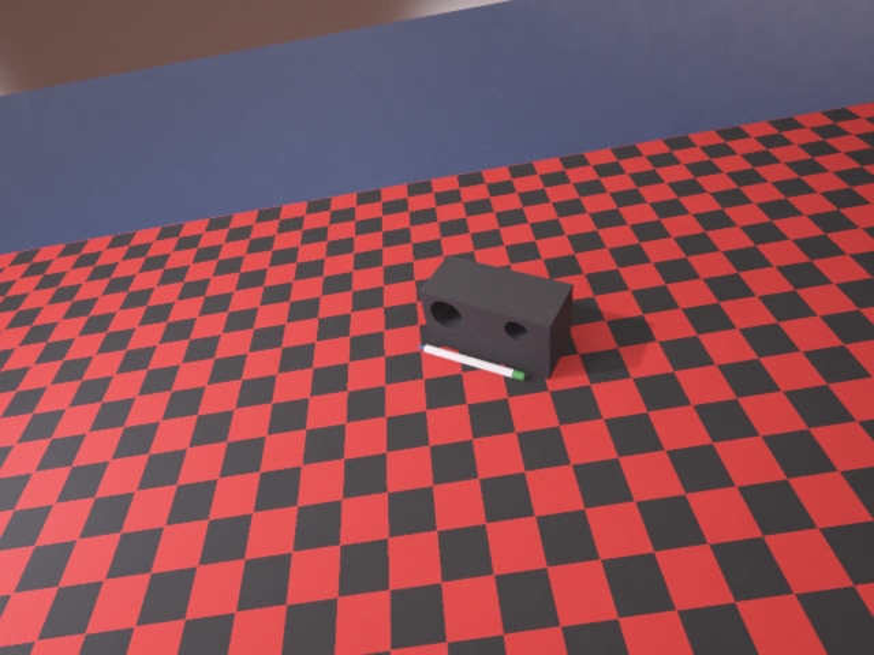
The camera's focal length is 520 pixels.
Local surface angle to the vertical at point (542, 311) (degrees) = 90
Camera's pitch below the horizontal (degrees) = 45
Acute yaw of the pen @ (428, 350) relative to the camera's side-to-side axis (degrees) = 27
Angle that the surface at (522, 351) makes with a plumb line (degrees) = 0
